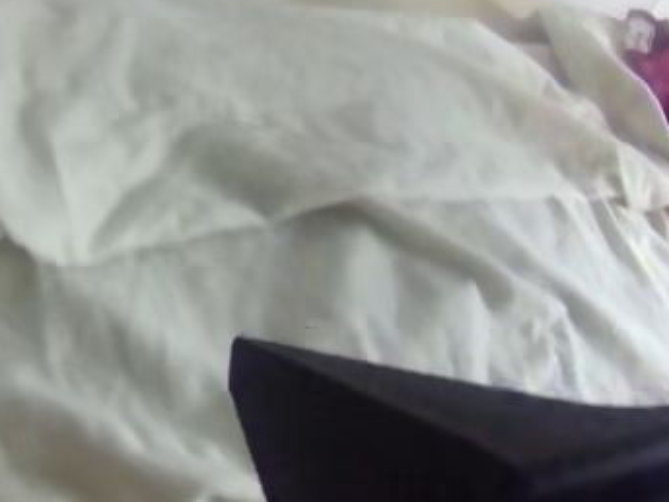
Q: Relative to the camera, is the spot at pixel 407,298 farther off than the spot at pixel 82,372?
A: Yep.
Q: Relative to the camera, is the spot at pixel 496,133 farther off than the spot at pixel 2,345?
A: Yep.
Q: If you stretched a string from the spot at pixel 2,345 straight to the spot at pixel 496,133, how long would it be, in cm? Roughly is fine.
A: 30 centimeters.
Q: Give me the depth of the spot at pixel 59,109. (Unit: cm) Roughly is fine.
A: 21 centimeters.
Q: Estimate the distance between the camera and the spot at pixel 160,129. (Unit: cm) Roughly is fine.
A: 24 centimeters.
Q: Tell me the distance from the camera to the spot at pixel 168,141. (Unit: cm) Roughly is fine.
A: 24 centimeters.
